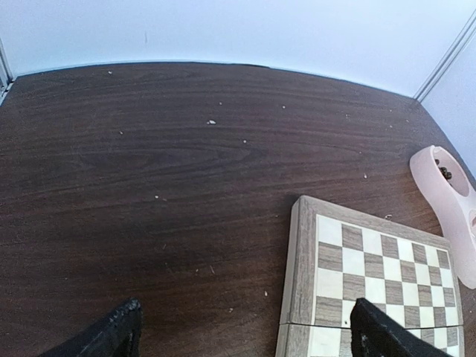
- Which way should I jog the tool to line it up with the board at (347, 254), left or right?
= right
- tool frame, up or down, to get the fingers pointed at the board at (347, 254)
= down
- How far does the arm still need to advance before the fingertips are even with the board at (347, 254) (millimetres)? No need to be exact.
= 136
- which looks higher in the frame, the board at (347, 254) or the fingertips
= the board at (347, 254)
